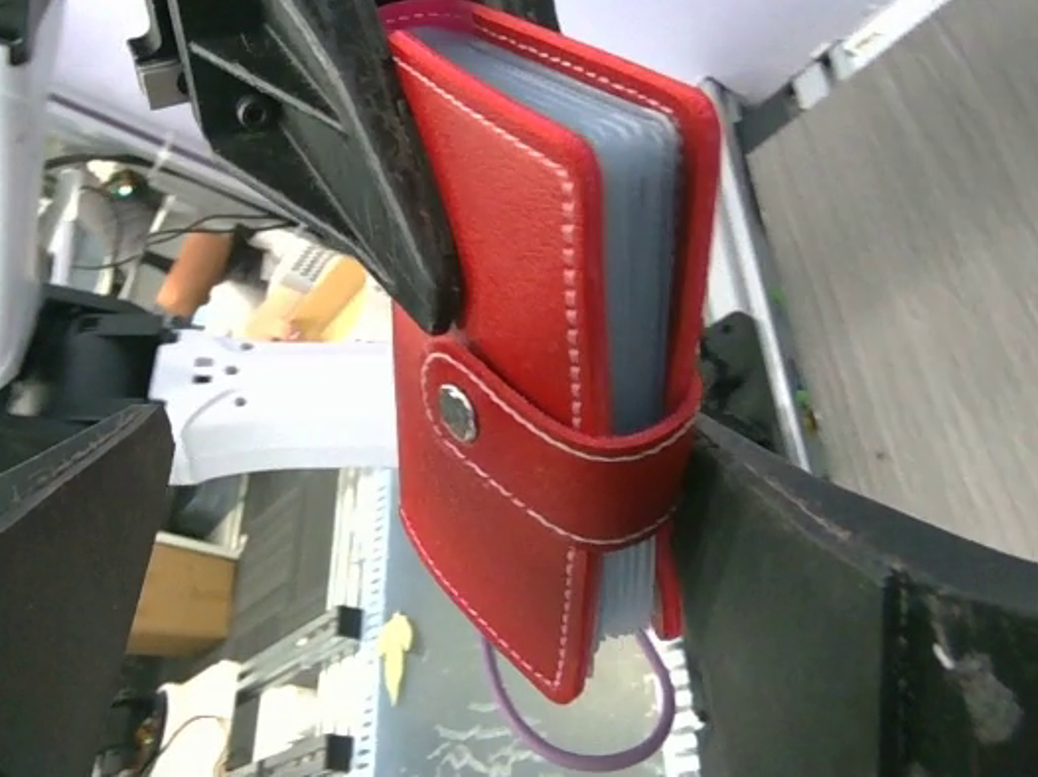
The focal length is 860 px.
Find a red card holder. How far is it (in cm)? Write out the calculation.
Location: (535, 492)
Endpoints: (550, 32), (570, 700)
Size in the image = sqrt((570 - 550)^2 + (700 - 32)^2) = 668 px
True size: about 9.5 cm
Distance from the camera = focal length * true size / size in the image = 860 * 9.5 / 668 = 12.2 cm
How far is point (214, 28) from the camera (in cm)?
15.8
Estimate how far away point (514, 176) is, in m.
0.104
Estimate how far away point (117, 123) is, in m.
0.666
